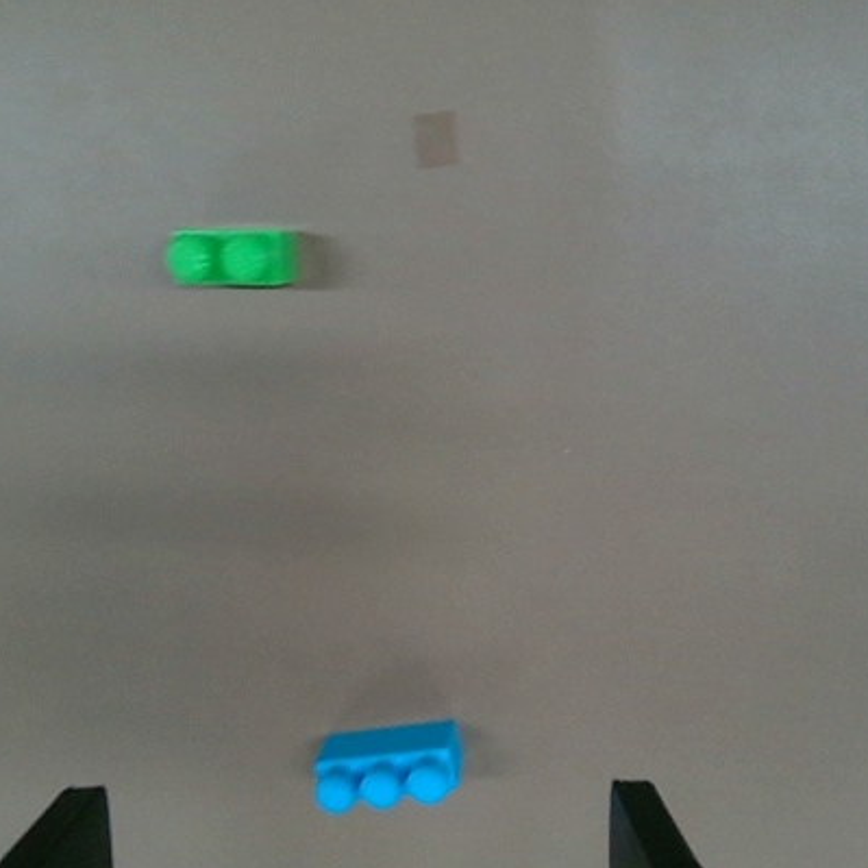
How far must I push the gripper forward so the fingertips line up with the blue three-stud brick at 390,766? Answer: 15.0 inches.
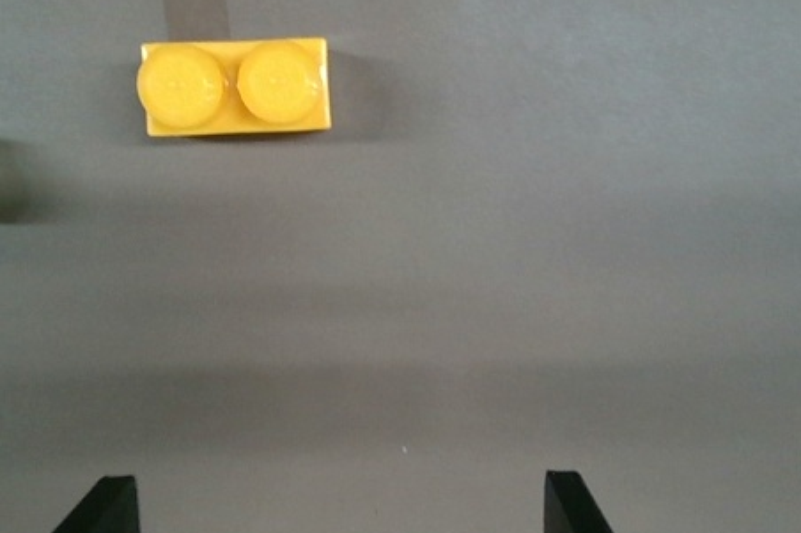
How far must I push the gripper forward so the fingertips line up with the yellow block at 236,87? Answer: 3.0 inches.
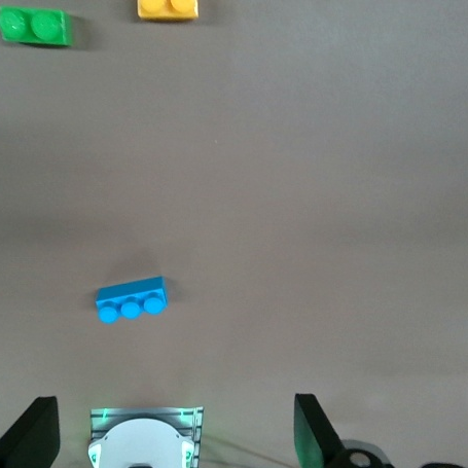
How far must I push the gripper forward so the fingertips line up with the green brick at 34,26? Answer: 10.0 inches.
